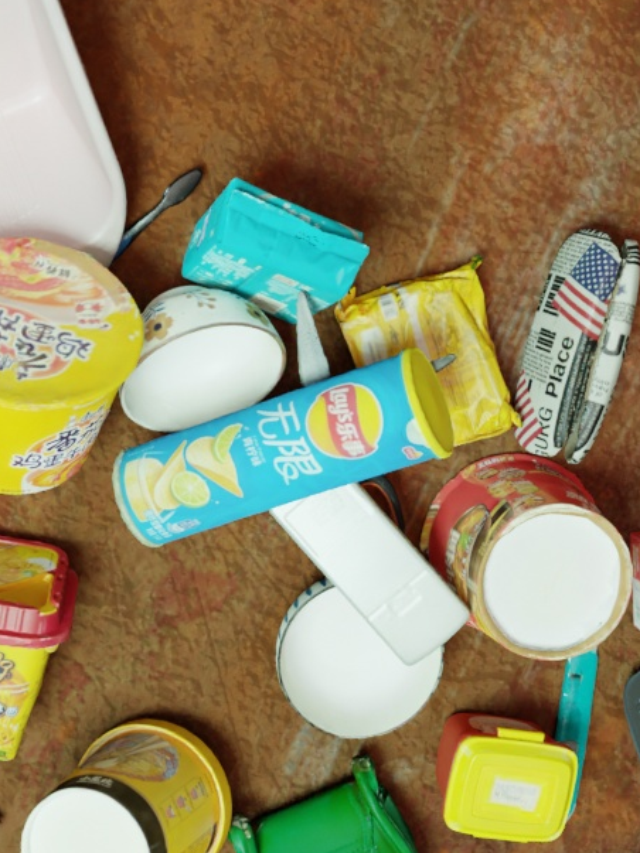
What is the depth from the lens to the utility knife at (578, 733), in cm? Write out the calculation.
Edge pixels: (593, 650), (571, 815)
Real size parallel to the image plane ≈ 12.7 cm
Size in the image = √((593 - 571)² + (815 - 650)²) = 166 px
Focal length ≈ 1300 px
Distance from the camera = focal length × real size / size in the image = 1300 × 12.7 / 166 = 99.5 cm
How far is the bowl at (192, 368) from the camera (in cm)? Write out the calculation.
Edge pixels: (129, 374), (283, 373)
Real size parallel to the image plane ≈ 10.2 cm
Size in the image = √((283 - 129)² + (374 - 373)²) = 154 px
Distance from the camera = focal length × real size / size in the image = 1300 × 10.2 / 154 = 86.1 cm
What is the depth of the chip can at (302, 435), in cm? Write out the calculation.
Edge pixels: (115, 501), (446, 398)
Real size parallel to the image plane ≈ 22.0 cm
Size in the image = √((446 - 115)² + (501 - 398)²) = 347 px
Distance from the camera = focal length × real size / size in the image = 1300 × 22.0 / 347 = 82.4 cm
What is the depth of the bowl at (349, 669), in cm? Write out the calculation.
Edge pixels: (280, 626), (423, 708)
Real size parallel to the image plane ≈ 11.7 cm
Size in the image = √((423 - 280)² + (708 - 626)²) = 165 px
Distance from the camera = focal length × real size / size in the image = 1300 × 11.7 / 165 = 92.2 cm
